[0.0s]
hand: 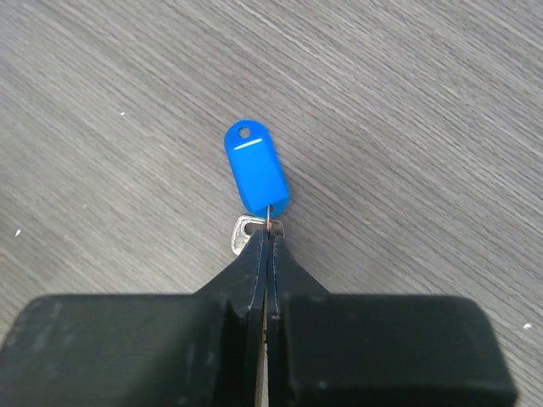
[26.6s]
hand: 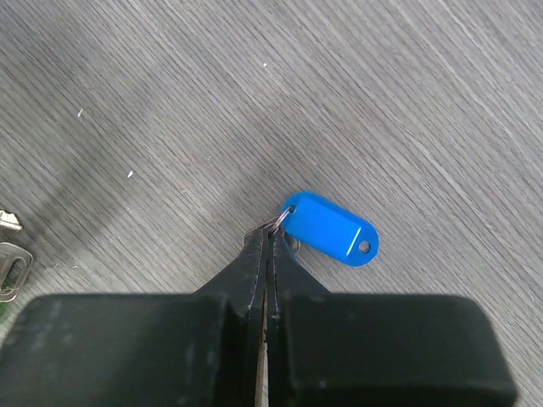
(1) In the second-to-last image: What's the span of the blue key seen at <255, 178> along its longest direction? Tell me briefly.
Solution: Around 4.9cm, longest side.
